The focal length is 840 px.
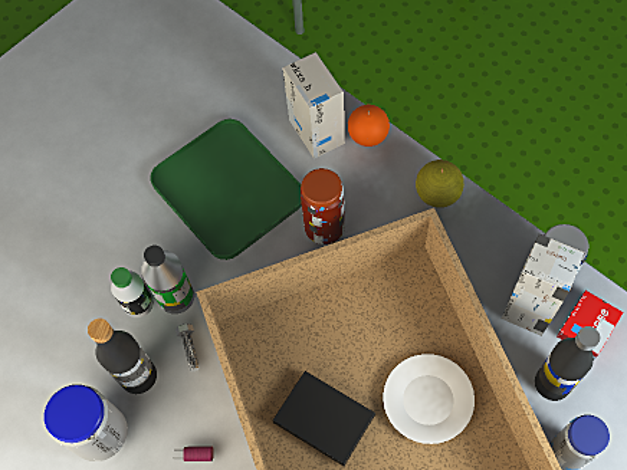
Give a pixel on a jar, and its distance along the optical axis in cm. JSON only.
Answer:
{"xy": [322, 206], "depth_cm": 132.8}

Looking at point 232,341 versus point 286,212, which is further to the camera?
point 286,212

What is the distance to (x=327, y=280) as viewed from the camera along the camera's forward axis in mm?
1418

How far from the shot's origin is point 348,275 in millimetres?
1426

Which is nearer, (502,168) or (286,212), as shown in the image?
(286,212)

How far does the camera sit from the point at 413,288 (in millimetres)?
1410

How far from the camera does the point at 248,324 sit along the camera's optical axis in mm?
1396

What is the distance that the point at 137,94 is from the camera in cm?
161.2

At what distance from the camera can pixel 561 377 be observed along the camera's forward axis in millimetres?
1212

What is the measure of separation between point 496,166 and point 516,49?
1.469 ft

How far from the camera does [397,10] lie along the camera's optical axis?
278.7cm

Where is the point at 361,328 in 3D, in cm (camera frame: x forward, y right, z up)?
(138.3, 8.0, -15.5)

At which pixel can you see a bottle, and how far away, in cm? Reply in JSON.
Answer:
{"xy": [567, 364], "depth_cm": 118.1}

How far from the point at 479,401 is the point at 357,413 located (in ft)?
0.650

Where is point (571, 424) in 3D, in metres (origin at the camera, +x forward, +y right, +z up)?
(1.162, 0.366, -0.269)

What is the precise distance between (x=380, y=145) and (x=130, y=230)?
473 mm

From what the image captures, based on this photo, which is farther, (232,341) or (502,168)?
(502,168)

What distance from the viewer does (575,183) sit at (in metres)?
2.475

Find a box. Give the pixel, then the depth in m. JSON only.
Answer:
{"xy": [542, 285], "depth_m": 1.208}

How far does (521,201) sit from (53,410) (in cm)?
162.8
